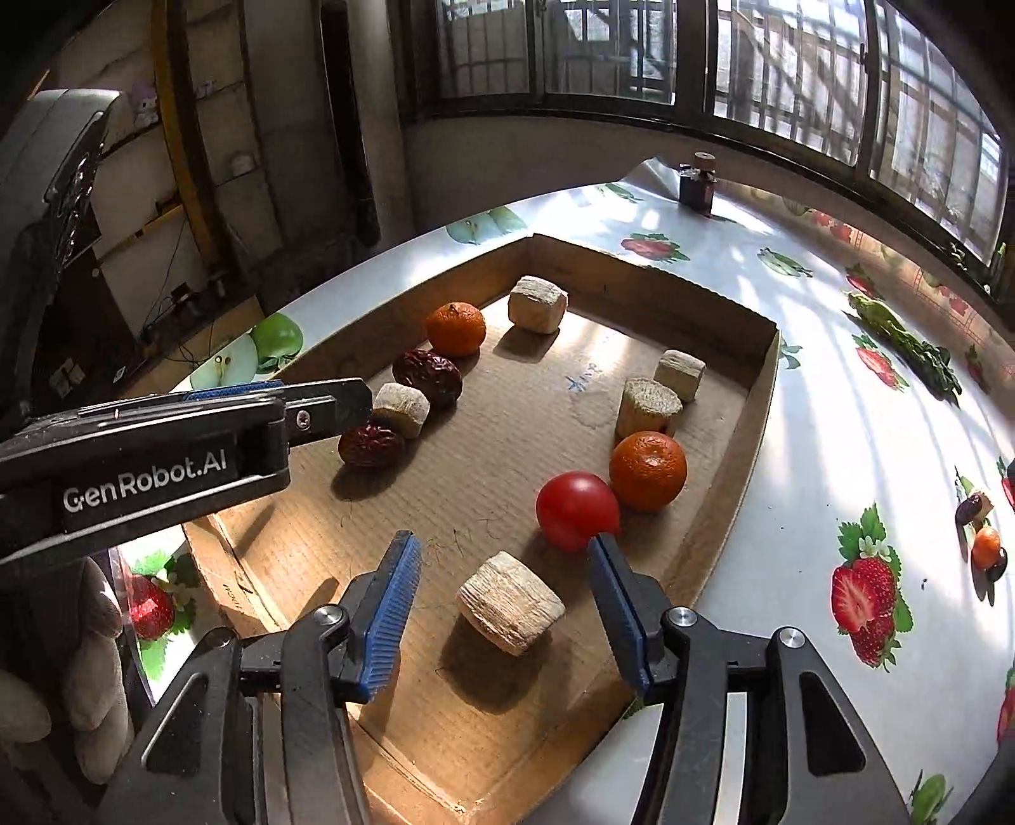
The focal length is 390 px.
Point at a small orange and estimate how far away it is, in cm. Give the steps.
Position in the image: (646, 462)
Endpoints: (648, 431), (648, 511)
Span in pixels = 511 - 431 = 80 px
Real span ≈ 3.2 cm
Depth = focal length × real span / span in pixels = 390 × 3.2 / 80 = 15.6 cm
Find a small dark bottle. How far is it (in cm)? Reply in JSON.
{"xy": [696, 179], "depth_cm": 43.8}
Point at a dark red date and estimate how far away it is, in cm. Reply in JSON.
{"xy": [424, 370], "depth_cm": 18.9}
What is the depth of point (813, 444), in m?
0.180
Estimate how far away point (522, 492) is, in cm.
16.9
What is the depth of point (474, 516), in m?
0.162
